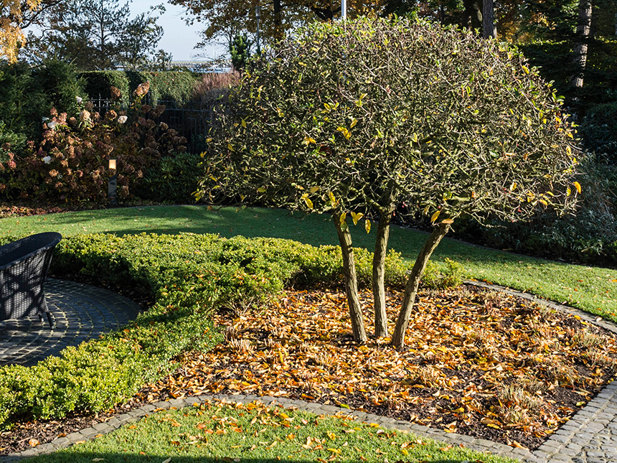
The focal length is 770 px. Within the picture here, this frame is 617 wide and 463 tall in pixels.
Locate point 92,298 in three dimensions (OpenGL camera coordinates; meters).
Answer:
(-2.28, -0.72, -7.90)

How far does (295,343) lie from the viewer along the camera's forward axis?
647 cm

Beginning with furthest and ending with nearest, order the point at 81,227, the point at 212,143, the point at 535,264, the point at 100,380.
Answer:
the point at 81,227 → the point at 535,264 → the point at 212,143 → the point at 100,380

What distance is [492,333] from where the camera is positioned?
22.9 ft

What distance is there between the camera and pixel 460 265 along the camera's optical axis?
376 inches

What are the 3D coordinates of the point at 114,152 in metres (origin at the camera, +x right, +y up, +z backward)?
(-3.89, 1.59, -15.02)

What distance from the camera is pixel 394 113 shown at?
5.10 meters

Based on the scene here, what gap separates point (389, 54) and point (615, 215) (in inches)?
280

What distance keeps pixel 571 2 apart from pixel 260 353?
22.2 m

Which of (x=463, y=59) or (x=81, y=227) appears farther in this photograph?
(x=81, y=227)

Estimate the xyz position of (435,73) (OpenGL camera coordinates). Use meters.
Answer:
(0.82, 1.05, -5.29)

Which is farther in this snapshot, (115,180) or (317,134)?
(115,180)

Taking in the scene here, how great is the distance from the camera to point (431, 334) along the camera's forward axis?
690cm

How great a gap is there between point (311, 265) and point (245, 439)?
390 centimetres

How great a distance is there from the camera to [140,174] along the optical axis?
15.1 metres

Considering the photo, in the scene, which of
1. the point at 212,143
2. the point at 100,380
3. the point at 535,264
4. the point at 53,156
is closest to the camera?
the point at 100,380

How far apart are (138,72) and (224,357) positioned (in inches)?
564

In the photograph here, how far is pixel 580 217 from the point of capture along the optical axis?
1067 centimetres

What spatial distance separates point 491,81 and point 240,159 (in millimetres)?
1867

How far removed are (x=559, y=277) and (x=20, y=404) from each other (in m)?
6.80

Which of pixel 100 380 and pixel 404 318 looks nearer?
pixel 100 380

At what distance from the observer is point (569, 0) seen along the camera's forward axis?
24.9 meters

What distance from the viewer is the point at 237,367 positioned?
5.94m
